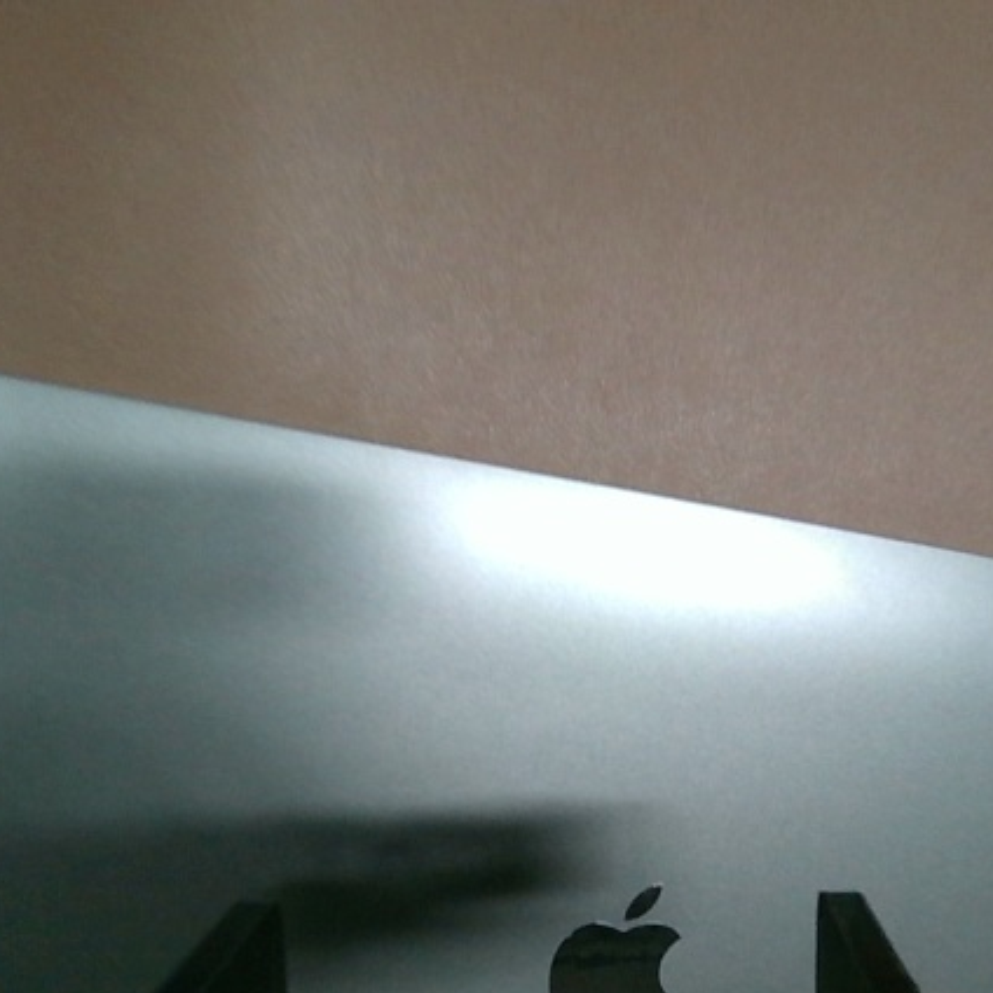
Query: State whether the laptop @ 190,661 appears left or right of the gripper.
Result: Left
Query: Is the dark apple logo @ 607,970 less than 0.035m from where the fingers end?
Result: No
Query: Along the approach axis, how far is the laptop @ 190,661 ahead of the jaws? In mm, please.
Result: 10mm
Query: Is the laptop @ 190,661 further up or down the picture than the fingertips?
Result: Up
